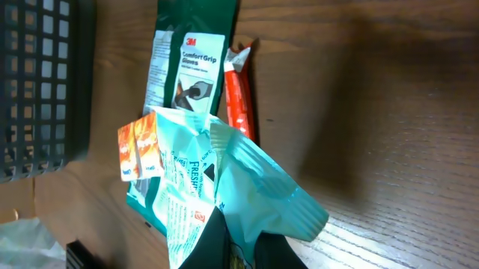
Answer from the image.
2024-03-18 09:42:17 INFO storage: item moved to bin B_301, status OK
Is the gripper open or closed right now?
It looks closed.
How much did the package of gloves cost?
I can't tell what the gloves cost from the photo.
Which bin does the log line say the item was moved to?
B_301
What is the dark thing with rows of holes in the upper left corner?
It looks like a black plastic basket or crate with a perforated side.
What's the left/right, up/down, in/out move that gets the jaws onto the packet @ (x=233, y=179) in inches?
0.1 inches to the left / 0.8 inches up / 0.0 inches back
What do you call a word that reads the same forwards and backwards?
A palindrome
